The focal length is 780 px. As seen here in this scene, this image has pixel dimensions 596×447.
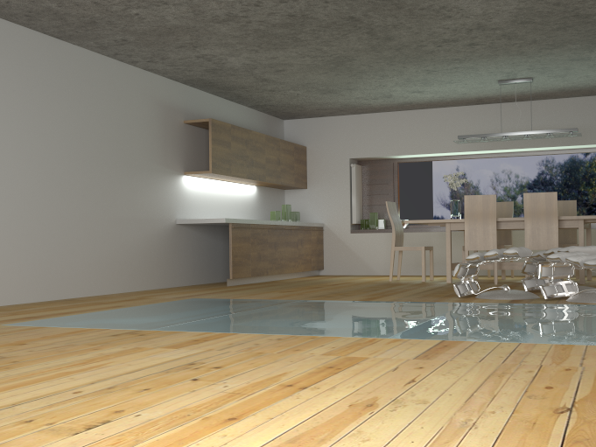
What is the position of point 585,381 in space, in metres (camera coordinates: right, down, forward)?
(1.00, 0.55, 2.68)

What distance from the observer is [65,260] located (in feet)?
24.1

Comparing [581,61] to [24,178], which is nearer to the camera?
[24,178]

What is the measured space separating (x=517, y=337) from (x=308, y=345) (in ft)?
3.57

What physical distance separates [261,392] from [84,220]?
5.45m

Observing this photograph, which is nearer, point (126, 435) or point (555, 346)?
point (126, 435)

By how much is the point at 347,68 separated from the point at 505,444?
23.7ft

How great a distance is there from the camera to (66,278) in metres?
7.35

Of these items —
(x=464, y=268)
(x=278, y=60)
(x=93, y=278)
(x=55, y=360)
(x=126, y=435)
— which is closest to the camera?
(x=126, y=435)

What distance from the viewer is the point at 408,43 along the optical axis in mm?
7645

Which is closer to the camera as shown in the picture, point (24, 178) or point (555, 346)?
point (555, 346)

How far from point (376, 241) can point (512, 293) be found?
5.17 metres

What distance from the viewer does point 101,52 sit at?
7840mm

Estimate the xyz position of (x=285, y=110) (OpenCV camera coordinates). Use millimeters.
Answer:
(-179, -1656, 11410)

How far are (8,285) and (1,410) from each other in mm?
4581

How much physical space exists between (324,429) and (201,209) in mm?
7877

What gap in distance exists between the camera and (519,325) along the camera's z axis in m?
4.47

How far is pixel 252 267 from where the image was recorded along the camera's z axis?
9.64 m

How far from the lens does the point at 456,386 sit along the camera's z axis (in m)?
2.63

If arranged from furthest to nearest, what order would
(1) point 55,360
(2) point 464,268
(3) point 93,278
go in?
(3) point 93,278 → (2) point 464,268 → (1) point 55,360

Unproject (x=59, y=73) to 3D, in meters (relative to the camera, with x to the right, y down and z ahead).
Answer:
(-2.24, -1.42, 7.34)

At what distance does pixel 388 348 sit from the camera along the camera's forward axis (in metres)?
3.60

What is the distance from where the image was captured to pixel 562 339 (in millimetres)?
3816
